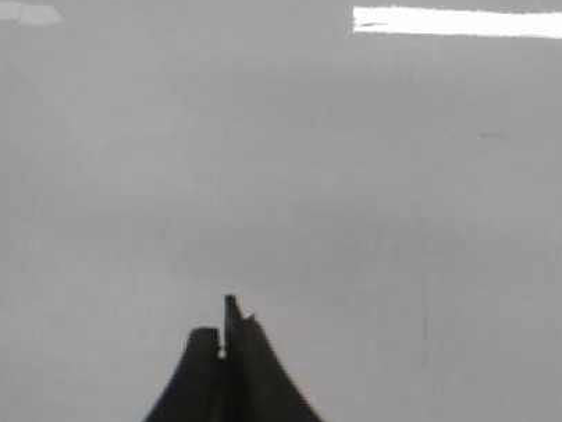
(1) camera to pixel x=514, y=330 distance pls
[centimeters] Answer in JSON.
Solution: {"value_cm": 32.8}
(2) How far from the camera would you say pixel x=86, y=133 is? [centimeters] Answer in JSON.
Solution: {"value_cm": 36.3}
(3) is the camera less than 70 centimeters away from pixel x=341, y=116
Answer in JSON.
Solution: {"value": true}
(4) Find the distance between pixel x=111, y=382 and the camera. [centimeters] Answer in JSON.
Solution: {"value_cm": 37.9}
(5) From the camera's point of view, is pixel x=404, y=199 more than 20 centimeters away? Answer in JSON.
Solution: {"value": true}
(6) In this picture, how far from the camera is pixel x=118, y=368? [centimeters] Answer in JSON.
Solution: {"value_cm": 37.6}
